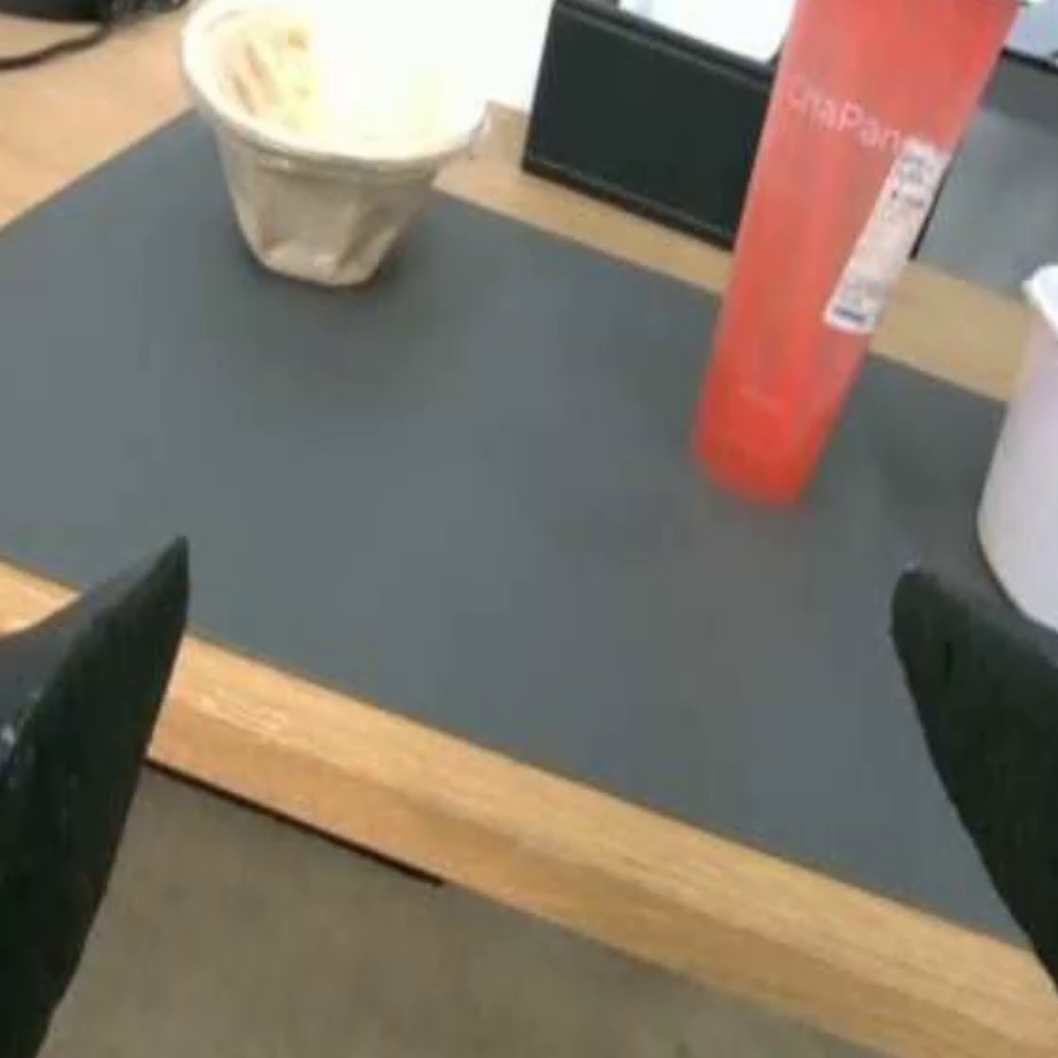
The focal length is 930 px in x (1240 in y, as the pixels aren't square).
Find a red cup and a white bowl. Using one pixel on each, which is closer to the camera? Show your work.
Red cup: at (893, 48), depth ≈ 32.1 cm
White bowl: at (334, 166), depth ≈ 38.1 cm
Comparison: 32.1 < 38.1
Closer: red cup
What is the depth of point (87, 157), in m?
0.488
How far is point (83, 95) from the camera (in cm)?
55.3
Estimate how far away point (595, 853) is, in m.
0.247
